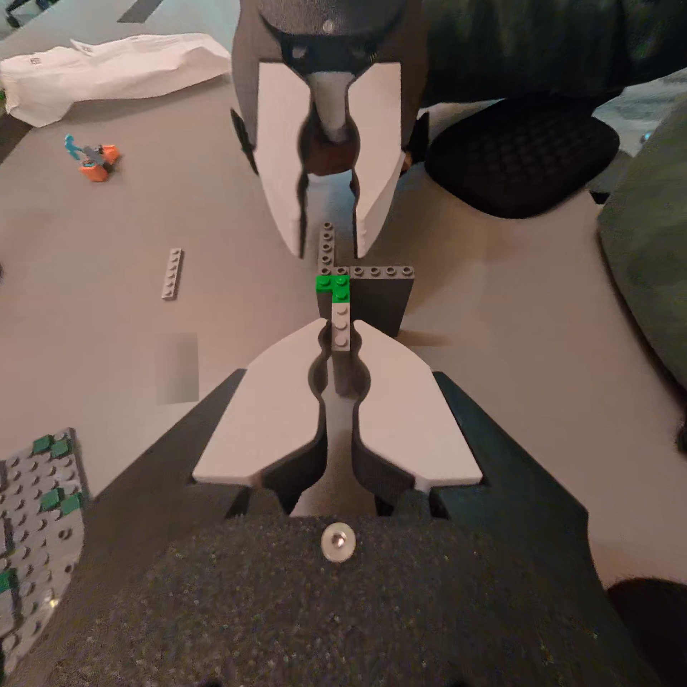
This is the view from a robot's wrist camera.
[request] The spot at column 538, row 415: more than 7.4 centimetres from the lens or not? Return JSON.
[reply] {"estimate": true}
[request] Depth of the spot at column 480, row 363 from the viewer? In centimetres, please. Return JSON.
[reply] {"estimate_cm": 18.8}
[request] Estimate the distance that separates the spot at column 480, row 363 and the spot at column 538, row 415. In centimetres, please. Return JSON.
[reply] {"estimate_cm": 4.3}
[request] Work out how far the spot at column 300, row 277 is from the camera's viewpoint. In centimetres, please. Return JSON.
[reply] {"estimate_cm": 22.1}
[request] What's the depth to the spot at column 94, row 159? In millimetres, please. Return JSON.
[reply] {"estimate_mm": 259}
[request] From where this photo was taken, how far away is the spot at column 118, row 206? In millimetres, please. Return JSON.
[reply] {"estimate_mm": 259}
